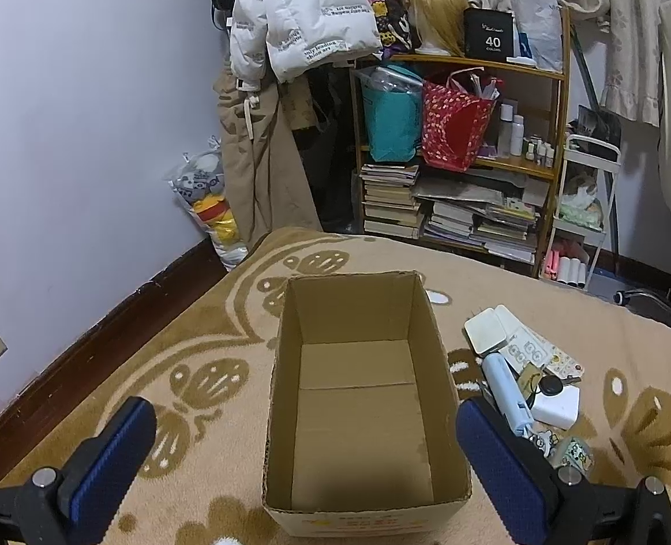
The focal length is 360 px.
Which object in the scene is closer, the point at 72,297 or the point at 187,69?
the point at 72,297

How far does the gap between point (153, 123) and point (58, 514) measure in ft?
4.313

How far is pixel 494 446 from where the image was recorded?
0.264 ft

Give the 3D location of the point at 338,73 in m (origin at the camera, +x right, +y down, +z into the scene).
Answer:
(0.022, -0.706, 1.126)

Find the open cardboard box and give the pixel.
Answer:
(361,399)

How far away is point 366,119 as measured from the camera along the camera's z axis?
43.45 inches

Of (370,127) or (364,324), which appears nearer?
(364,324)

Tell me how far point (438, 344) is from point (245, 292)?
0.366 m

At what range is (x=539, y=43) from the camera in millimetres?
757

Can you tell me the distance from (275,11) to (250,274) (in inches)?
25.70

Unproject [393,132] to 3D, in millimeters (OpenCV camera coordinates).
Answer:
(187, -441, 1054)

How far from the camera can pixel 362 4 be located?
731 millimetres

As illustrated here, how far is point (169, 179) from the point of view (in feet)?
3.719

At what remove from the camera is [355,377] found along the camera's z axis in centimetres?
40.3

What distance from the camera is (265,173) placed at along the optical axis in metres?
1.204

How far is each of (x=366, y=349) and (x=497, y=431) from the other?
358 millimetres

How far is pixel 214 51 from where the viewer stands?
3.854 ft

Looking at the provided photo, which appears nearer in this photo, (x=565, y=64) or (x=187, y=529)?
(x=187, y=529)
